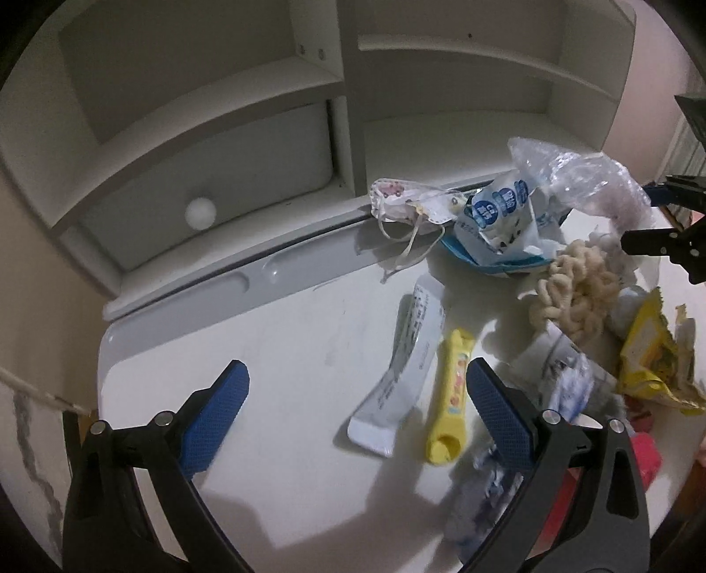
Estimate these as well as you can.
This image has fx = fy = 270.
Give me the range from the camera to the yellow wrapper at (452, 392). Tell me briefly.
In camera coordinates, the yellow wrapper at (452, 392) has a depth of 0.131 meters.
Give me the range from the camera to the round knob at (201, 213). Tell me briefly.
In camera coordinates, the round knob at (201, 213) has a depth of 0.177 meters.
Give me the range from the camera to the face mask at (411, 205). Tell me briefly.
In camera coordinates, the face mask at (411, 205) has a depth of 0.174 meters.
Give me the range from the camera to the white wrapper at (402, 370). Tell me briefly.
In camera coordinates, the white wrapper at (402, 370) has a depth of 0.150 meters.
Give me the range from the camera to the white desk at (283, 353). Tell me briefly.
In camera coordinates, the white desk at (283, 353) has a depth of 0.160 meters.
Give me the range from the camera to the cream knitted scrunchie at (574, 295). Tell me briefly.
In camera coordinates, the cream knitted scrunchie at (574, 295) has a depth of 0.125 meters.
